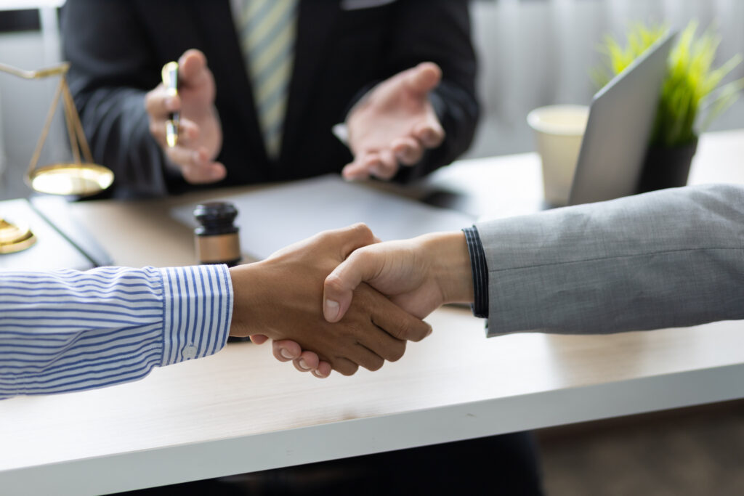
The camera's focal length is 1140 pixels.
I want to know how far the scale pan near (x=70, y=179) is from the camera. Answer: 1.23 meters
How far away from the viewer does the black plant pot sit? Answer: 1.31 meters
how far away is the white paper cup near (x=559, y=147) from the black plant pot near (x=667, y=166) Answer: 0.12 meters
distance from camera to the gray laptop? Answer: 1.18 meters
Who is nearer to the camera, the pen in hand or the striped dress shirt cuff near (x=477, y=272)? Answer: the striped dress shirt cuff
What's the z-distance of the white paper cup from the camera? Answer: 1.33 meters
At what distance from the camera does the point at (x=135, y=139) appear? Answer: 1.42 meters
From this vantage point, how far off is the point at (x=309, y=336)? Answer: 1.04 meters
